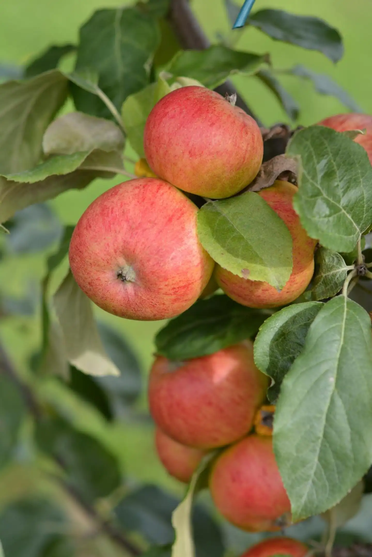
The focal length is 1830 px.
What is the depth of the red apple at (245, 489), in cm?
92.6
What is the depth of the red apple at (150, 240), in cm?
82.9
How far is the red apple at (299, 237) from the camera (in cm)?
84.7
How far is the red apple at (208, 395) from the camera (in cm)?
92.3
